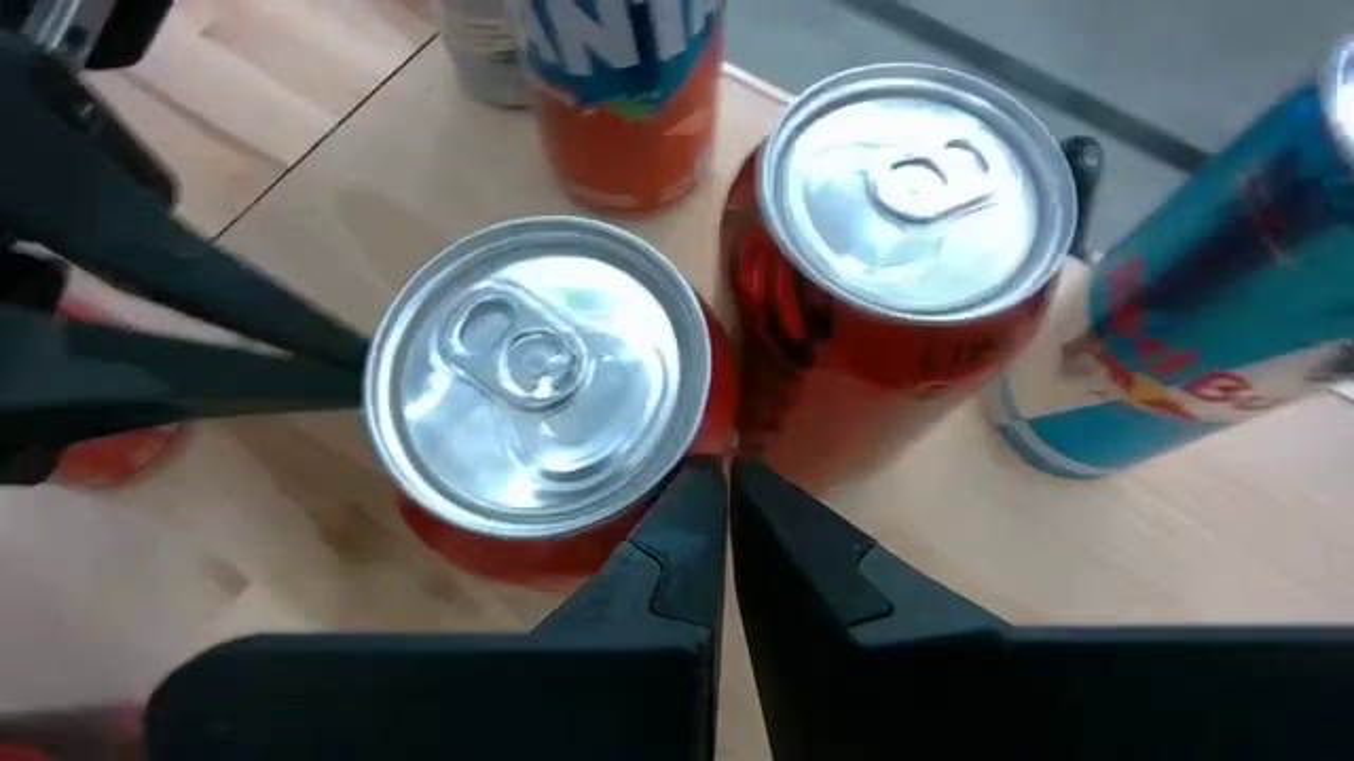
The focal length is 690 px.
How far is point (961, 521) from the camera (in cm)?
21.9
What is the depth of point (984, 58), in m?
1.452
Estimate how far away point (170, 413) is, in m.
0.125
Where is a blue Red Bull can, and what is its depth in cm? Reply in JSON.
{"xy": [1217, 318], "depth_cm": 13.8}
